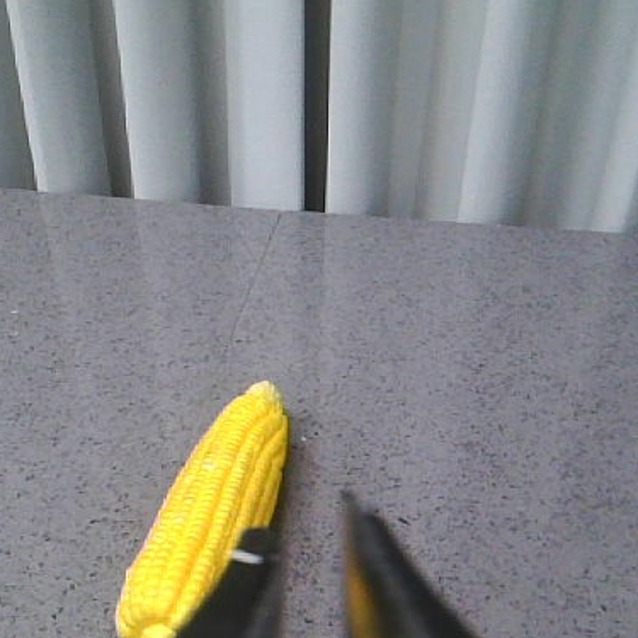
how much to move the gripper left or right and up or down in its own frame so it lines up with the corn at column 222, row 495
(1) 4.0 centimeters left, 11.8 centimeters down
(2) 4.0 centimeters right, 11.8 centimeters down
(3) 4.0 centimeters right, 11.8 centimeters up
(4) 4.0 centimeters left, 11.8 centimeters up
(1)
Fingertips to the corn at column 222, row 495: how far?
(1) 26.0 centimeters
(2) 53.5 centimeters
(1)
